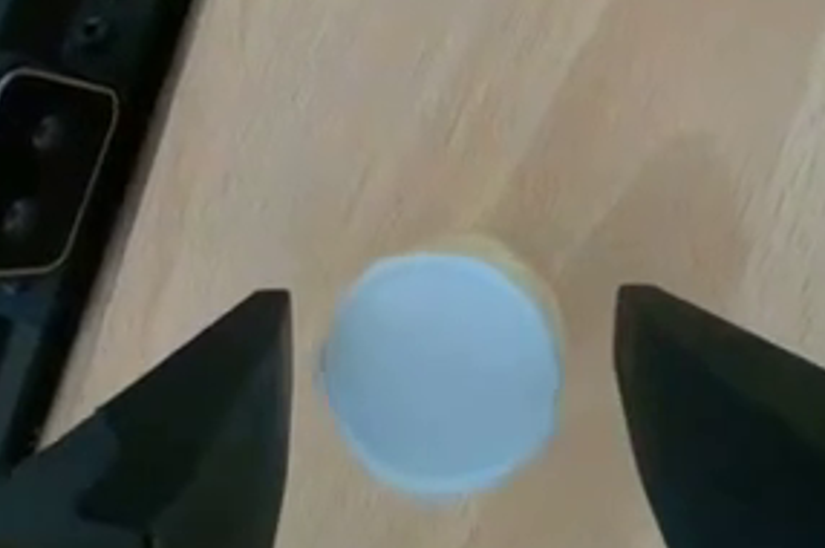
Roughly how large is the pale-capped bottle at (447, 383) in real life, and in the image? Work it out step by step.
Physical span ≈ 2.7 cm
Endpoints: (415, 252), (475, 492)
Apparent span = √((475 − 415)² + (492 − 252)²) = 247 px
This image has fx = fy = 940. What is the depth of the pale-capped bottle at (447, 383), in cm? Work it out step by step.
Depth = focal length × physical span / apparent span = 940 × 2.7 / 247 = 10.3 cm
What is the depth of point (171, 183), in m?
0.172
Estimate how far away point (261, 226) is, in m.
0.170
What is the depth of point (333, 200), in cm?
16.8
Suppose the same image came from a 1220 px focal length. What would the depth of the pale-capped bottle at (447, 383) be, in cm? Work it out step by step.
Depth = focal length × physical span / apparent span = 1220 × 2.7 / 247 = 13.3 cm
